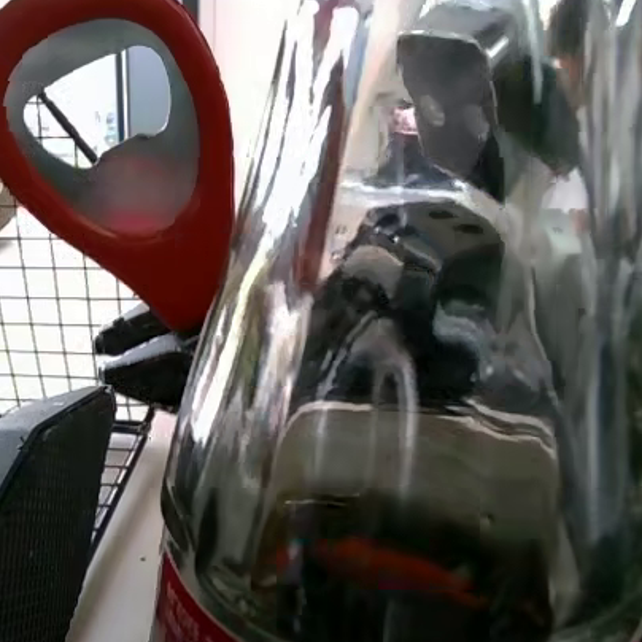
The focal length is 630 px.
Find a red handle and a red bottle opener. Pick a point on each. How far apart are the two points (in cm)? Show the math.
Red handle: at (172, 266), depth ≈ 12.5 cm
Red bottle opener: at (151, 210), depth ≈ 12.0 cm
Gap in the image plane ≈ 1.1 cm
Depth gap = 12.5 - 12.0 = 0.5 cm
Total distance = √(gap in the image plane² + depth gap²) = √(1.1² + 0.5²) = 1.2 cm
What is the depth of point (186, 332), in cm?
13.8
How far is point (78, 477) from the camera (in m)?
0.082
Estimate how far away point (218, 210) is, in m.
0.121
